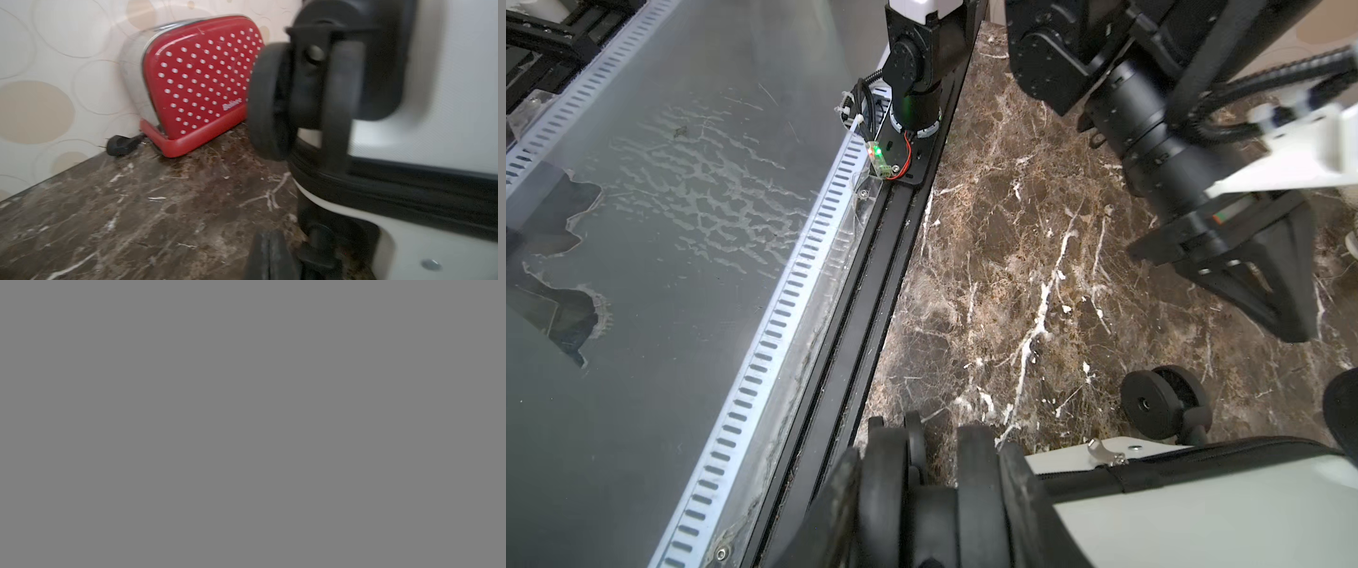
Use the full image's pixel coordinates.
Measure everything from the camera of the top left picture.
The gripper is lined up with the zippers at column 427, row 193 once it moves 86 millimetres to the right and 3 millimetres up.
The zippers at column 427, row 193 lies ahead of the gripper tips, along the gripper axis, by 23 millimetres.
